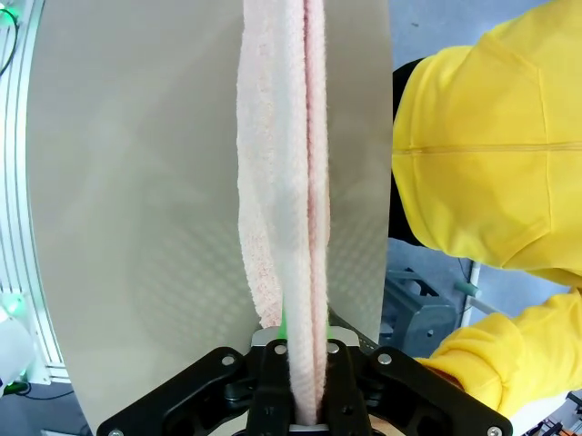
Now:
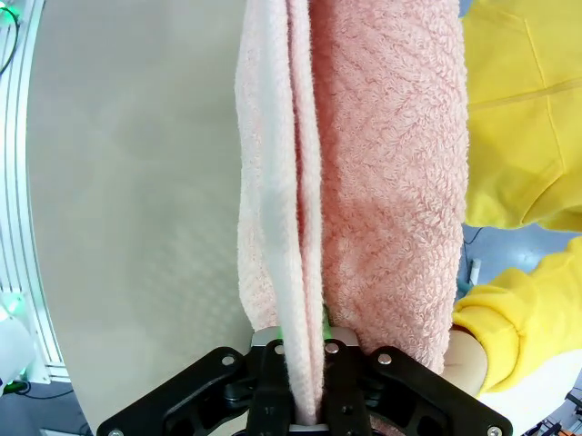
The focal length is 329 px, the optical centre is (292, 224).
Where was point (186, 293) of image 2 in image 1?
[186, 294]
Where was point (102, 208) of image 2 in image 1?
[101, 209]
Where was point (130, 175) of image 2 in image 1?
[129, 176]
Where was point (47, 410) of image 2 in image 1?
[48, 410]
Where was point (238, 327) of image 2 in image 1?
[237, 327]
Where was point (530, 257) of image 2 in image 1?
hidden
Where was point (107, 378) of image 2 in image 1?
[107, 378]
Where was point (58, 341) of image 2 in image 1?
[58, 342]
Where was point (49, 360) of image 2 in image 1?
[49, 360]
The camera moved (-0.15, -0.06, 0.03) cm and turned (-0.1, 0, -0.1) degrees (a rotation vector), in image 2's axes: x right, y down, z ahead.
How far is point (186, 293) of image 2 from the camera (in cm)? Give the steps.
In image 1: (186, 294)
Lens distortion: small
Without the rotation = (186, 294) rotated by (0.1, 0, 0.1) degrees = (186, 293)
Shift in x = 186 − 186 = 0 px, too small to triangulate
Depth ≈ 49.1 cm
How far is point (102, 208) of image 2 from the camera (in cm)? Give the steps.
In image 1: (101, 209)
Lens distortion: too large to triangulate
Depth ≈ 43.6 cm
